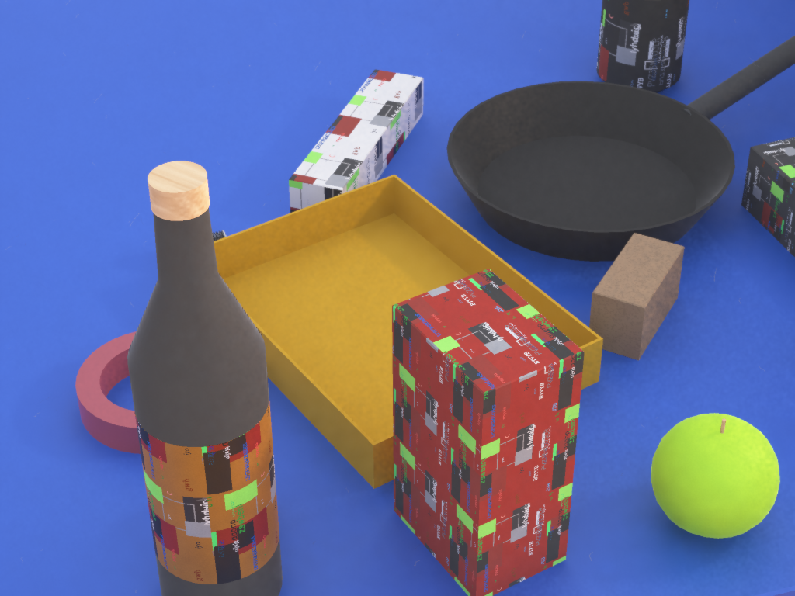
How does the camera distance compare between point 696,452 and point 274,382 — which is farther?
point 274,382

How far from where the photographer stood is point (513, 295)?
90.4 centimetres

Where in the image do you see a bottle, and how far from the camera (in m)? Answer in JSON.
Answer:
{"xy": [203, 410], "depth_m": 0.816}

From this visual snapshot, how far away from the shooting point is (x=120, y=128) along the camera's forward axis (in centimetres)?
139.4

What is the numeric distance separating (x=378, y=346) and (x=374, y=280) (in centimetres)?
8.3

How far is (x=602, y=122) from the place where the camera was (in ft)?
4.490

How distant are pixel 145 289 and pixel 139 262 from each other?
0.038 meters

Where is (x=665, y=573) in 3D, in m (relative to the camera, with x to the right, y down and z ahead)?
(0.169, 0.173, 0.956)

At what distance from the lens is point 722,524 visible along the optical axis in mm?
943

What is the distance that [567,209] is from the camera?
1276 millimetres

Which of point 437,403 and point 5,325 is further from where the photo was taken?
point 5,325

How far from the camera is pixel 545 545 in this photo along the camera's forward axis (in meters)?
0.944

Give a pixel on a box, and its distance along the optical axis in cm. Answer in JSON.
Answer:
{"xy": [359, 139], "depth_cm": 130.1}

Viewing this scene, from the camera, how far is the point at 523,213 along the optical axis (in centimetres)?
127.2

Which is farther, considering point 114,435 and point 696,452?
point 114,435

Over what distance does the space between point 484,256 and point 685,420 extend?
258mm

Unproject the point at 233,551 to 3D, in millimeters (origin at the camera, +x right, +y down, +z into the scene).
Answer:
(-96, 148, 885)

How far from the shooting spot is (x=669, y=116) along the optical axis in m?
1.341

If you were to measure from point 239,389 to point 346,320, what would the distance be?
1.130 feet
